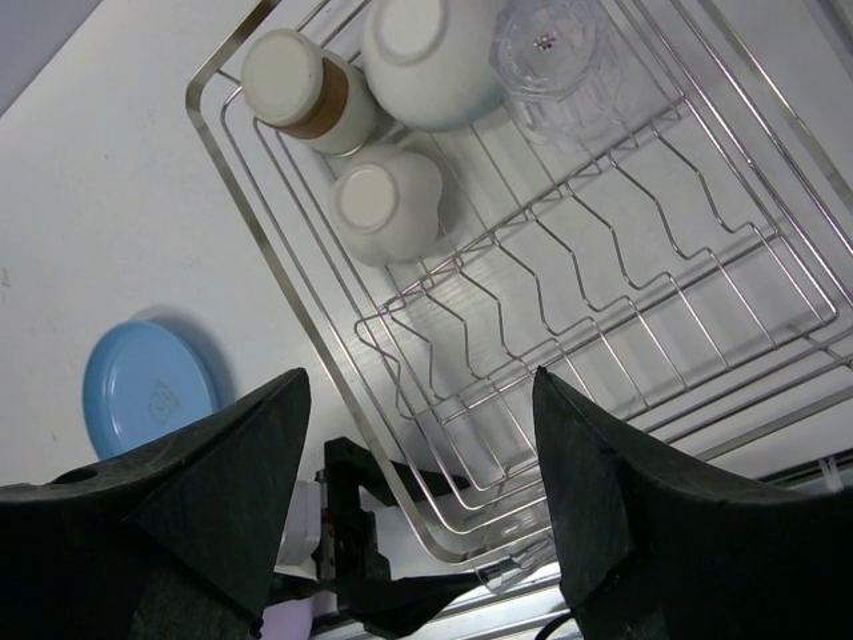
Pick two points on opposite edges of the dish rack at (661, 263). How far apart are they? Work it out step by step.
True span: about 36.1 cm
Opposite edges: (306, 330), (773, 86)
Apparent span = sqrt((773 - 306)^2 + (330 - 86)^2) = 527 px
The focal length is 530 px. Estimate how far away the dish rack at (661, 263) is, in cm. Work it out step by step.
Distance = focal length * true span / apparent span = 530 * 36.1 / 527 = 36.3 cm
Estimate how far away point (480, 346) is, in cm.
43.9
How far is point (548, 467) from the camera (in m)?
0.126
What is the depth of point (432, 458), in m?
0.464
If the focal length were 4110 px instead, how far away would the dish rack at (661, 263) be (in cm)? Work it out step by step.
Distance = focal length * true span / apparent span = 4110 * 36.1 / 527 = 281.5 cm
